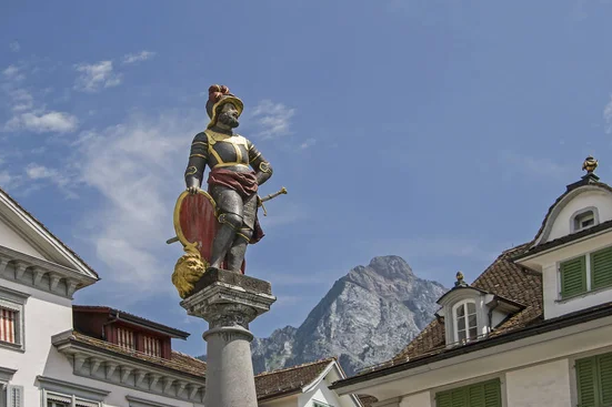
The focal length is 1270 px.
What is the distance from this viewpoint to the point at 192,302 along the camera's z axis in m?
14.1

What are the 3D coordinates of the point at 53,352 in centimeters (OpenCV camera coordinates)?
(-799, 471, 4033)

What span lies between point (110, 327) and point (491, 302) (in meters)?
16.8

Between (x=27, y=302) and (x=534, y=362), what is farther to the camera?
(x=27, y=302)

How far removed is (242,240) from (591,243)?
16.7 meters

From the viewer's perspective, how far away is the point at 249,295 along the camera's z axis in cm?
1400

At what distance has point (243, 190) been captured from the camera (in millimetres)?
14535

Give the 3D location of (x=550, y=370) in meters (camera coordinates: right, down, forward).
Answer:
(5.52, 3.79, 28.85)

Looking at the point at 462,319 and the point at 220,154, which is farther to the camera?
the point at 462,319

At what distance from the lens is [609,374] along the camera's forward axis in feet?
91.1

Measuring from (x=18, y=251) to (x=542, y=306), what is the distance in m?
17.2

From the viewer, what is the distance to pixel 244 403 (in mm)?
13505

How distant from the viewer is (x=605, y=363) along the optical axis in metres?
27.9

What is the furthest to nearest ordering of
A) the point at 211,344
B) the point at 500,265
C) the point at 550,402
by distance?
the point at 500,265, the point at 550,402, the point at 211,344

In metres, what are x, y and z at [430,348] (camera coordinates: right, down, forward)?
(3.10, 3.62, 31.77)

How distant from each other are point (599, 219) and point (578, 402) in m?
4.35

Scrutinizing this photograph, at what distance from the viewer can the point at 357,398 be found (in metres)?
54.7

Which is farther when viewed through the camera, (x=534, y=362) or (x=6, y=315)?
(x=6, y=315)

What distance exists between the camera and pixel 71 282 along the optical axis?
1641 inches

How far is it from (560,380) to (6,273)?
18412mm

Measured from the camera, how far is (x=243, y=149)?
585 inches

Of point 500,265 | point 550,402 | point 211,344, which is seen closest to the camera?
point 211,344

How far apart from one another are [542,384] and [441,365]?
8.25ft
